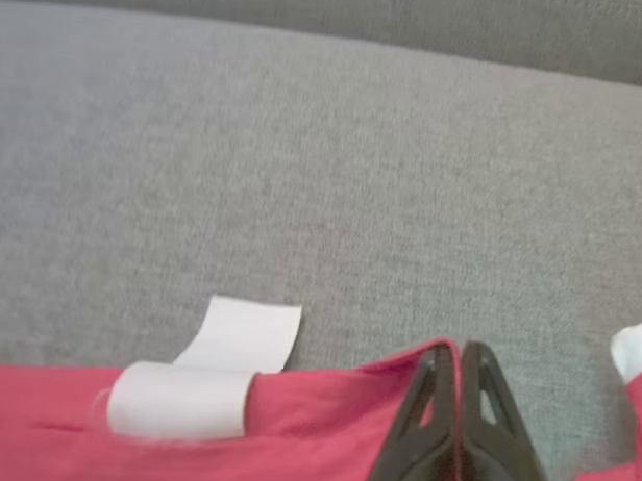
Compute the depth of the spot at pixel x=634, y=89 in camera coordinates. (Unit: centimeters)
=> 22.9cm
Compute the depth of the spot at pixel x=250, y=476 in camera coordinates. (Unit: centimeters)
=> 11.8cm
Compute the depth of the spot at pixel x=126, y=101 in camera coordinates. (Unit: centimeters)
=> 20.1cm
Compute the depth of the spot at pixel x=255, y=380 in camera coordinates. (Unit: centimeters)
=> 12.9cm
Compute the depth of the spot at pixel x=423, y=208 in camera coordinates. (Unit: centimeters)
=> 16.8cm
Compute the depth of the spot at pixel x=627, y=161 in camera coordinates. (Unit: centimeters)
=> 18.4cm
